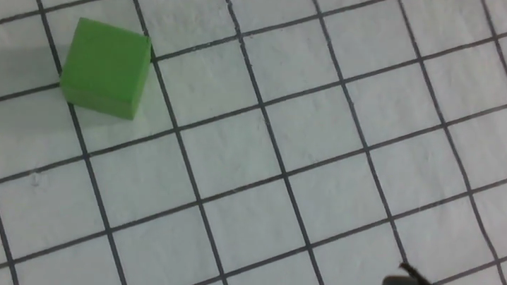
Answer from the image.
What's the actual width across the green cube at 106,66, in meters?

About 0.039 meters.

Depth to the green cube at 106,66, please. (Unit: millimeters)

About 306 millimeters.

